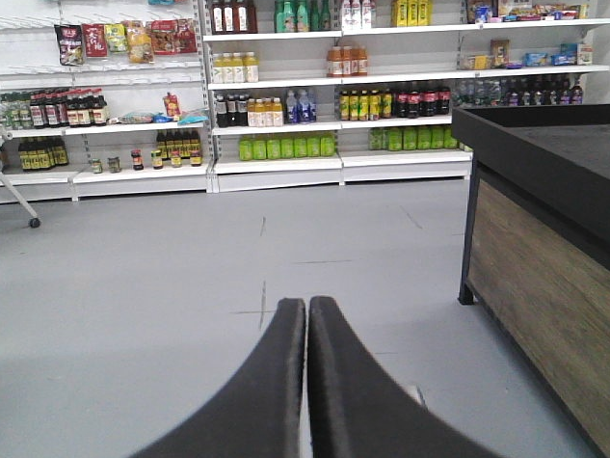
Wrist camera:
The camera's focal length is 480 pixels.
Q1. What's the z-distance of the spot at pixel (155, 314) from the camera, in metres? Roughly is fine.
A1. Approx. 1.9 meters

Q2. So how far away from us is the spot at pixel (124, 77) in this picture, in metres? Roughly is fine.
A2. Approx. 3.4 meters

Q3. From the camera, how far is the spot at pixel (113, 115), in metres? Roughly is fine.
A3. Approx. 3.5 meters

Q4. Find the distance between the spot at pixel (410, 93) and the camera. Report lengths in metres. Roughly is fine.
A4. Approx. 3.3 meters

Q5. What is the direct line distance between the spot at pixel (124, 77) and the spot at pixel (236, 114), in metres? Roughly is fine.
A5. Approx. 0.8 meters

